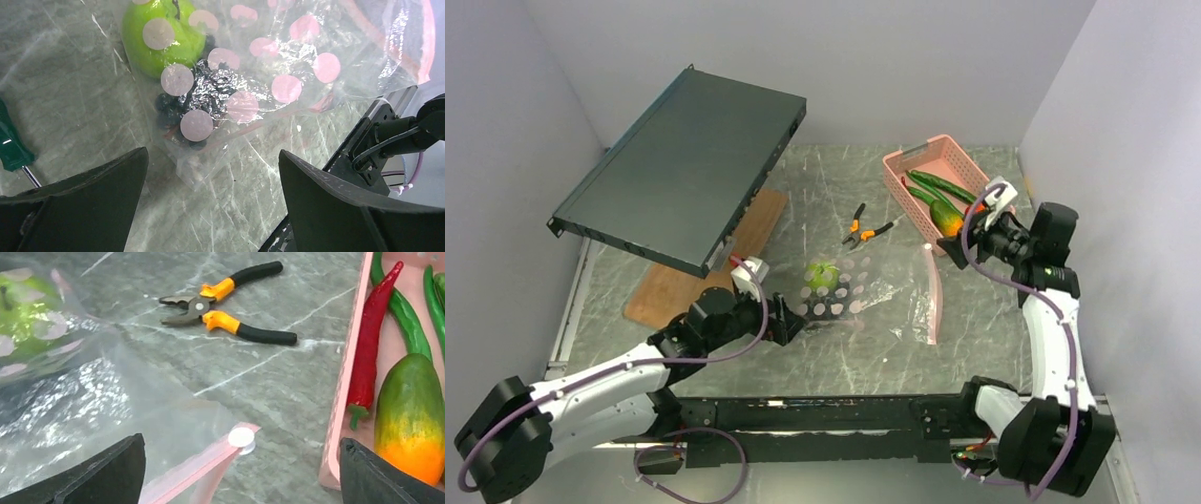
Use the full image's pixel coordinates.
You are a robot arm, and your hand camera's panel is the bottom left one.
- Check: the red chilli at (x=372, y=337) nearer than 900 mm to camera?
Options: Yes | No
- Yes
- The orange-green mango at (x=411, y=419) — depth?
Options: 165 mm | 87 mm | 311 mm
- 311 mm
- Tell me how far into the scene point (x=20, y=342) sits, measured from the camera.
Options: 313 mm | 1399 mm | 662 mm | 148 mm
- 313 mm
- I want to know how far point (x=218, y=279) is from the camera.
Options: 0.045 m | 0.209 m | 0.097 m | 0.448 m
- 0.448 m
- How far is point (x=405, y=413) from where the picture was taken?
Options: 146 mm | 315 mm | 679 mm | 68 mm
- 315 mm
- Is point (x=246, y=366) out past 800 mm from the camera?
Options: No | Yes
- No
